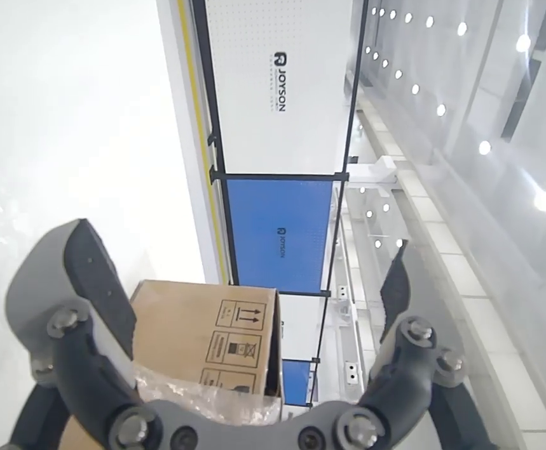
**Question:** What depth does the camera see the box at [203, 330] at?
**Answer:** 0.30 meters

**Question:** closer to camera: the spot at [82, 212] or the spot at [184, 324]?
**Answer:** the spot at [82, 212]

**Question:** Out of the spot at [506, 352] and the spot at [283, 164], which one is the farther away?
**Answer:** the spot at [506, 352]

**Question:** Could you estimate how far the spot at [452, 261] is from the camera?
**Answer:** 8.05 meters

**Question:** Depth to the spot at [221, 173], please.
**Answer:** 2.67 meters

